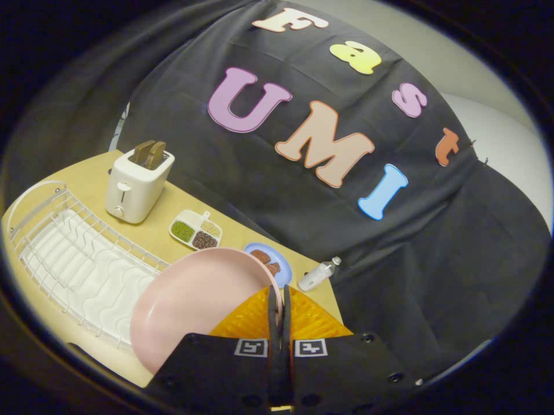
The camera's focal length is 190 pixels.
From this vantage point, how far off is the white toaster at column 137, row 184 in centimeters? Format: JSON

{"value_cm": 37.1}

Quick sanity check: the surface at column 310, row 223 more than 45 centimetres out from the camera? Format: JSON

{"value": true}

The orange ribbed basket at column 301, row 320: more than 21 centimetres from the lens or not? Format: JSON

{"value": false}

Is the surface at column 166, row 134 farther from the camera than the surface at column 383, row 224, or is it the other way around? Format: JSON

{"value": "surface at column 383, row 224"}

How far does the surface at column 186, row 199 lie from the point of view of this shot in centimeters? Format: JSON

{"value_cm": 68.4}

From this vantage point, how far off is the surface at column 338, row 186 in centimeters? Format: JSON

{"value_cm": 82.1}

